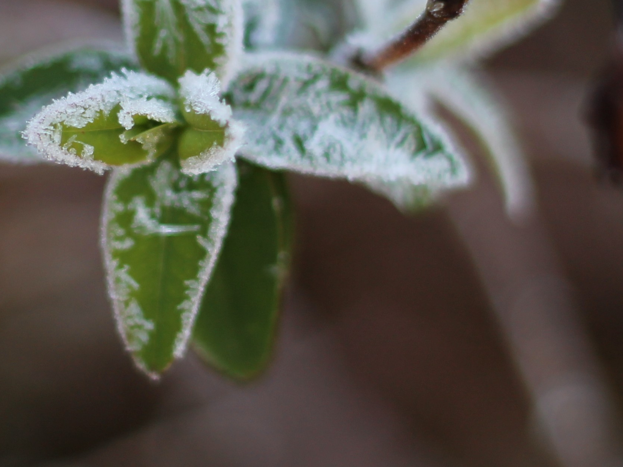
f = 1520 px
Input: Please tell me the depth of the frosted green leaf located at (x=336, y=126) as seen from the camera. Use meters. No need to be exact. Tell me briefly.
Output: The depth of the frosted green leaf located at (x=336, y=126) is 0.10 m.
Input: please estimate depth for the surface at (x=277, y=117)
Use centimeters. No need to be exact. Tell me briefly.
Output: Seen from the camera, the surface at (x=277, y=117) lies at a depth of 11 cm.
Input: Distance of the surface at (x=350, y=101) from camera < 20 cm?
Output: yes
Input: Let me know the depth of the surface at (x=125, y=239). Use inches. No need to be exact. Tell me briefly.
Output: The distance between the lens and the surface at (x=125, y=239) is 4 in.
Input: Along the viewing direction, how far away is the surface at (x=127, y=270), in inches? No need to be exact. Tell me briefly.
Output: The estimated depth of the surface at (x=127, y=270) from the camera is 4 in.
